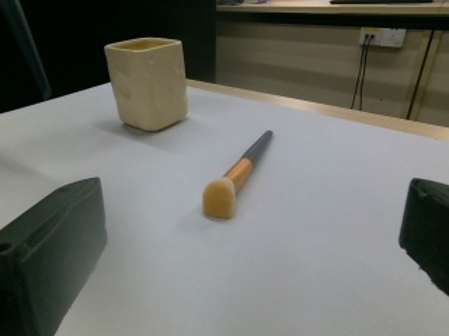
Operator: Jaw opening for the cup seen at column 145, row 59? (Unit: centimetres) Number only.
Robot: 9.7
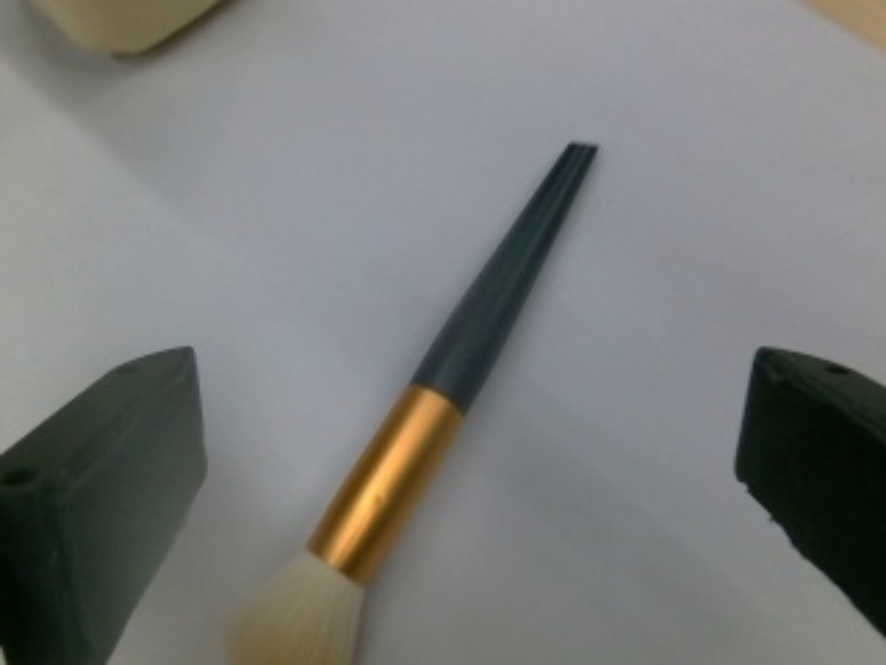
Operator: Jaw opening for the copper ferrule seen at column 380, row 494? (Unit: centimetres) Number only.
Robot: 1.6
